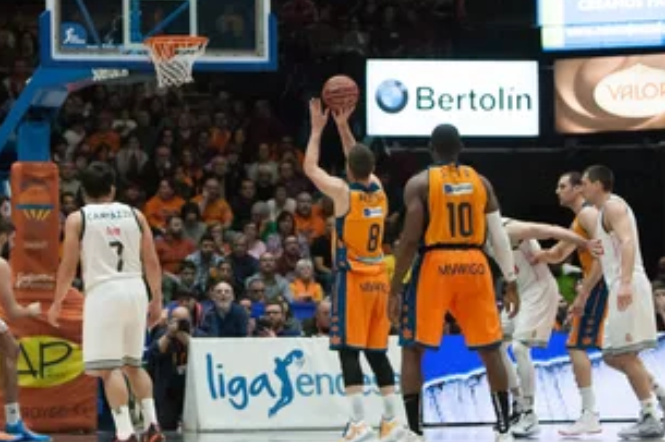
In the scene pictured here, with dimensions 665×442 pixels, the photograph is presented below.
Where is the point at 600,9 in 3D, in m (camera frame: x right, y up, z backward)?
(4.37, 3.45, -33.93)

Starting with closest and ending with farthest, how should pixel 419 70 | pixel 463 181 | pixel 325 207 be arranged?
pixel 463 181, pixel 325 207, pixel 419 70

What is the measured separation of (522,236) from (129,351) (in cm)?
360

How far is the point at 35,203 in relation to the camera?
711 inches

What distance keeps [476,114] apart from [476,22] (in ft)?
6.30

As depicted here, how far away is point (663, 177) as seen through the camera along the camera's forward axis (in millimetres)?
34114

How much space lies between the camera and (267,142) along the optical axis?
29968 millimetres

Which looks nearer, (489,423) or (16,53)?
(489,423)

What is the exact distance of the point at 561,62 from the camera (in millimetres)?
34180

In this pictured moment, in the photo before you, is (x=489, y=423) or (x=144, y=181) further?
(x=144, y=181)

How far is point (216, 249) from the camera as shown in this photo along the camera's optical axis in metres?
22.8

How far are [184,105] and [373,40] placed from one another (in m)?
4.50

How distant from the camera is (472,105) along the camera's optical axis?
3330 centimetres

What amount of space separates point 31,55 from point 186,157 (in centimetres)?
436

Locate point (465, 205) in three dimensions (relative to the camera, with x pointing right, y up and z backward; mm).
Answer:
(841, 97, -13166)

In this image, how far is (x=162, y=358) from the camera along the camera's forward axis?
19.5 metres

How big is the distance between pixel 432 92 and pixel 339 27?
1.84 metres

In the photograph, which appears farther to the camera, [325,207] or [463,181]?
[325,207]

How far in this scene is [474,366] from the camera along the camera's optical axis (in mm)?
20571

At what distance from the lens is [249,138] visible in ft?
97.6

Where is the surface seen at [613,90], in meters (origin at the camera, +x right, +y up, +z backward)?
(4.58, 2.13, -33.90)

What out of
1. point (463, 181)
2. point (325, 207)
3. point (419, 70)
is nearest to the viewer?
point (463, 181)

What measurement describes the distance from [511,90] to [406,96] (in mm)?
1791
